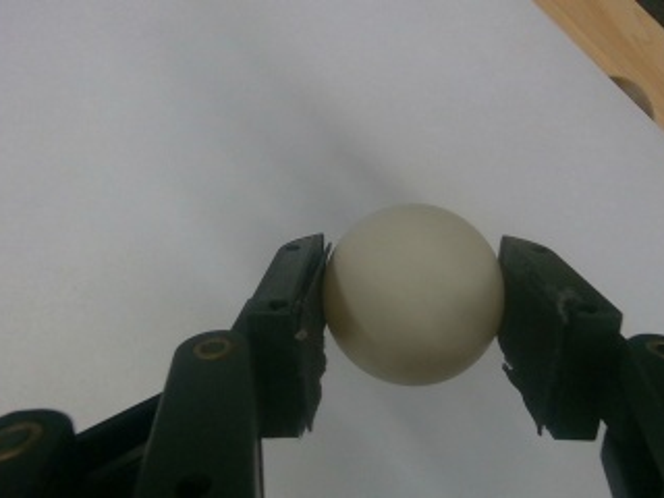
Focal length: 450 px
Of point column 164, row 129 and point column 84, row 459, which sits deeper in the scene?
That's point column 164, row 129.
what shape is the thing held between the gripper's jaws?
it's round, like a sphere.
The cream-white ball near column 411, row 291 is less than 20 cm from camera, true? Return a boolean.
true
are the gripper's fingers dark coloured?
yes, they're dark
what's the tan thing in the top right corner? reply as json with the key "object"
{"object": "wooden surface"}
